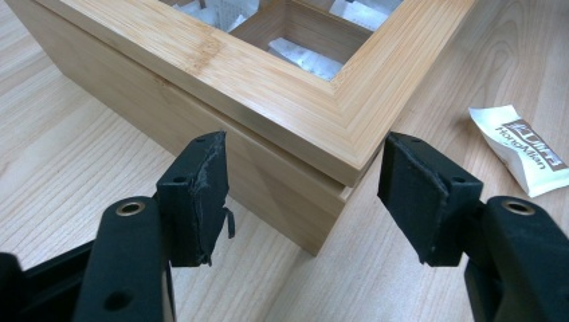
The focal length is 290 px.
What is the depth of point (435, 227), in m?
0.072
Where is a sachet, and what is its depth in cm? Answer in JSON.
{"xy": [526, 152], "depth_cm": 18.1}
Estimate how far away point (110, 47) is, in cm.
12.2
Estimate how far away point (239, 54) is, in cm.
9.7
